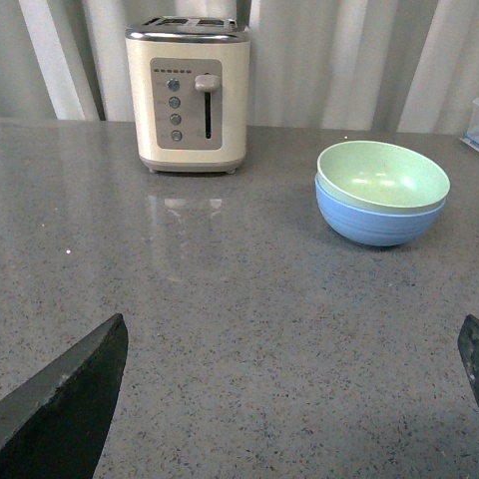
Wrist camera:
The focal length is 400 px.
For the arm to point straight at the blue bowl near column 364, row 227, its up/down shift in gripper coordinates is 11.3 centimeters down.
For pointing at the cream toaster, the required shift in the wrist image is up.
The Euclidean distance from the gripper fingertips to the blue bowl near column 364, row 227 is 31.4 centimeters.
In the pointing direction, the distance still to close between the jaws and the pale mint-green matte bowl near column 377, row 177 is 38.8 centimeters.
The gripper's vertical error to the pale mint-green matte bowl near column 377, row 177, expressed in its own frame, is 10.3 centimeters down.
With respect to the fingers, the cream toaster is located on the left.
